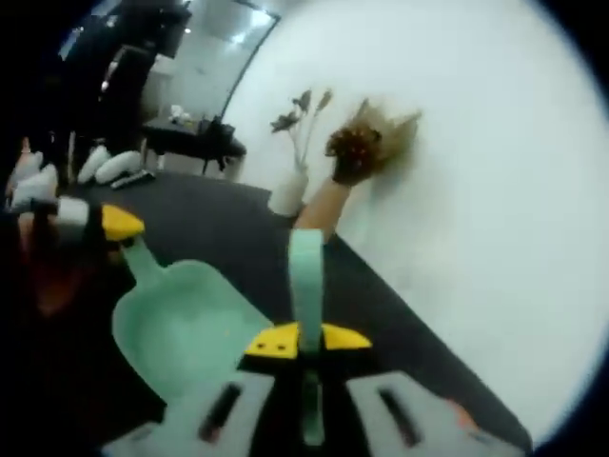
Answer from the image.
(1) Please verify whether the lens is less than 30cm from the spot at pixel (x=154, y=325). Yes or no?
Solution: Yes
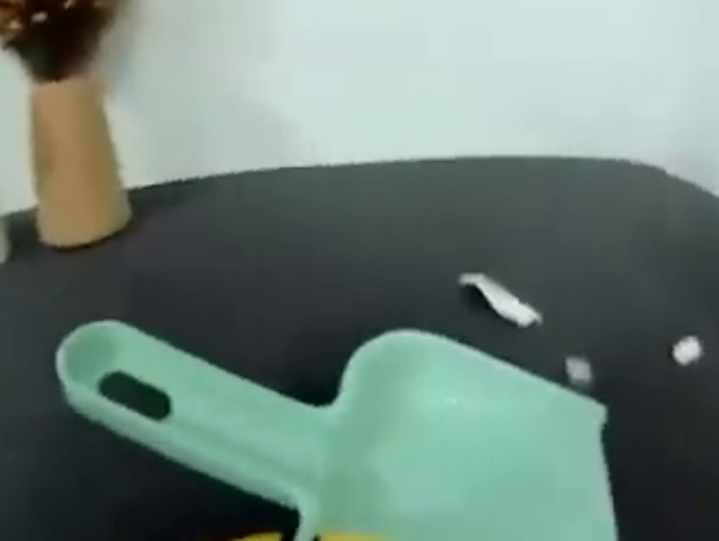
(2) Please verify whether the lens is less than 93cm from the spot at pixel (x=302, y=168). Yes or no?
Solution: Yes
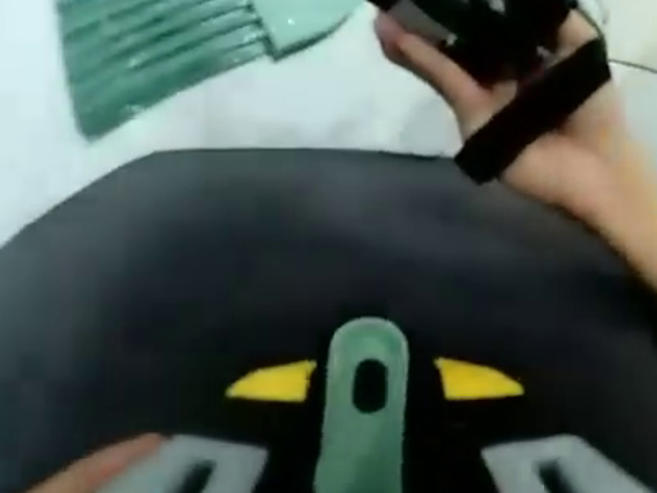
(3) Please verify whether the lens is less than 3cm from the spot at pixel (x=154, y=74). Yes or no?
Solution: No
